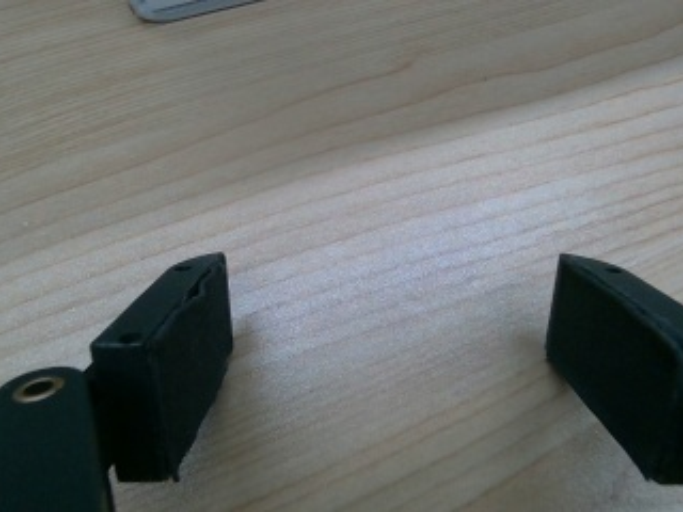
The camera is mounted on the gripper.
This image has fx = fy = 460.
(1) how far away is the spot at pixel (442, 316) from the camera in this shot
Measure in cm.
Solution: The distance from the camera to the spot at pixel (442, 316) is 10.9 cm.
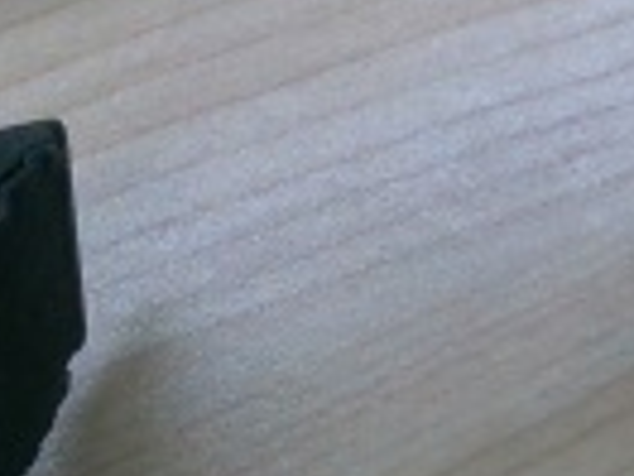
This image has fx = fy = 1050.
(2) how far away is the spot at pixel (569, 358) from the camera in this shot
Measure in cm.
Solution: The distance from the camera to the spot at pixel (569, 358) is 11.1 cm.
